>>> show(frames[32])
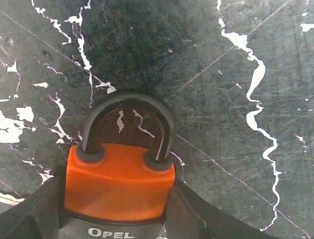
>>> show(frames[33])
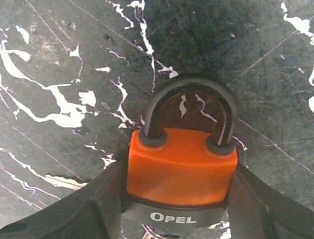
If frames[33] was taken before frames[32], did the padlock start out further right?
yes

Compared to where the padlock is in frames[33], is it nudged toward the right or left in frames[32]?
left

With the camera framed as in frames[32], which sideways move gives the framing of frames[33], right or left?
left

